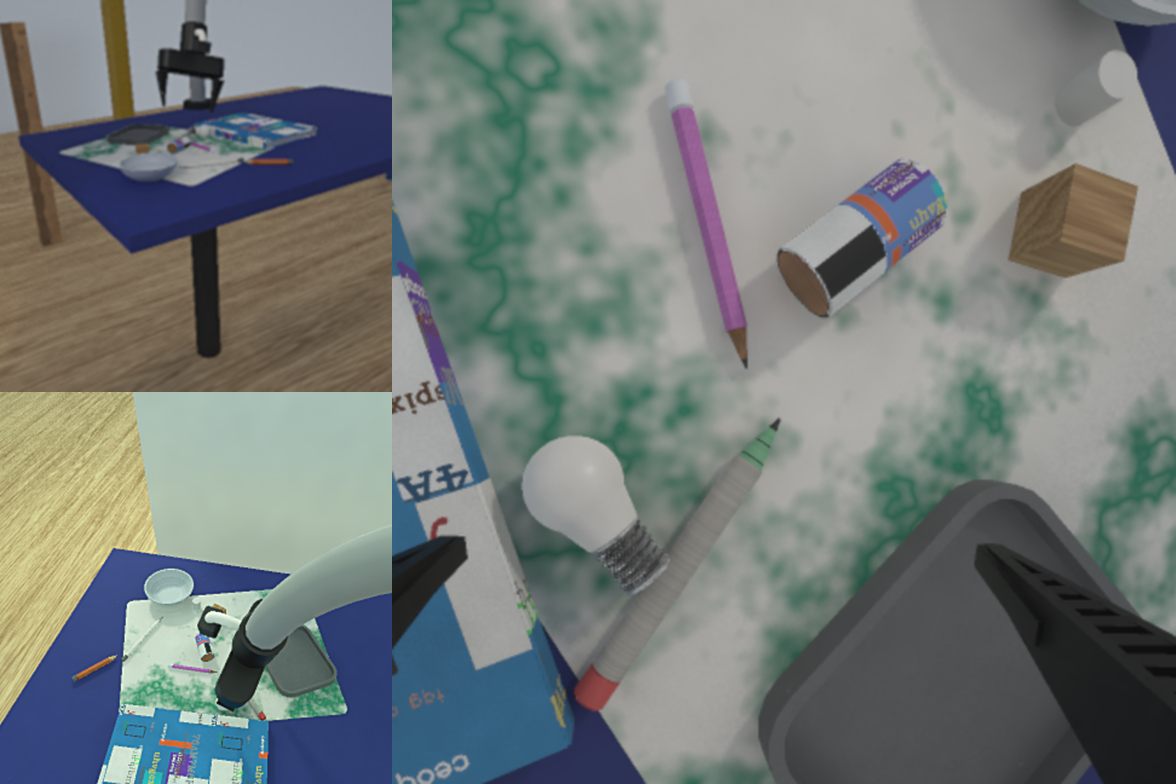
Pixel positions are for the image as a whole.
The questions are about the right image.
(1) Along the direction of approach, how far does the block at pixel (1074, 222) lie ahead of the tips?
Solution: 8.8 cm.
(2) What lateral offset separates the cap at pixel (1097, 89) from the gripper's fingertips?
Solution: 12.5 cm to the right.
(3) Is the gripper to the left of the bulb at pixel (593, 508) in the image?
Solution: No.
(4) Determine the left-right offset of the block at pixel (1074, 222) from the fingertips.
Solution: 11.2 cm to the right.
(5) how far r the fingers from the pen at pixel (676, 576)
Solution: 5.9 cm.
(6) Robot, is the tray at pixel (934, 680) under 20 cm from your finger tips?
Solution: Yes.
